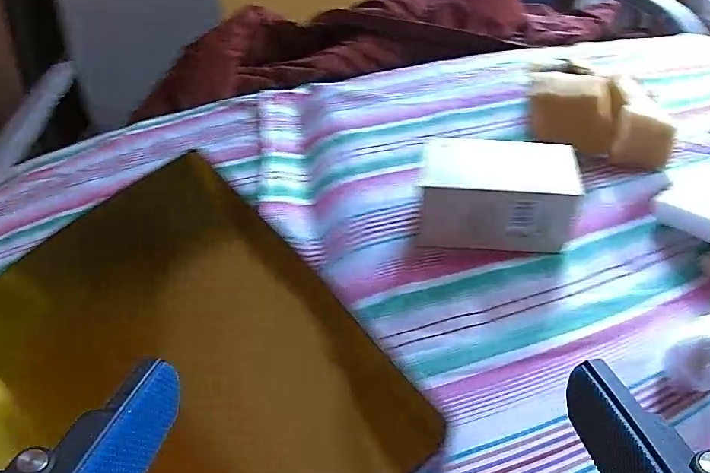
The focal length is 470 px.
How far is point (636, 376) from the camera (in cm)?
21.5
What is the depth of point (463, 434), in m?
0.209
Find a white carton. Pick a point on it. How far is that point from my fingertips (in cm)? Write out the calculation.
Where the fingertips would meet: at (370, 346), depth ~ 13.1 cm
White carton: at (486, 193), depth ~ 26.6 cm
Ahead = object depth - fingertip depth = 26.6 - 13.1 = 13.5 cm
Right of the fingertips ~ 6.7 cm
Down from the fingertips ~ -5.2 cm
Total distance = sqrt(ahead**2 + right**2 + down**2) = sqrt(13.5**2 + 6.7**2 + (-5.2)**2) = 15.9 cm
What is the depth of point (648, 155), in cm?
32.7
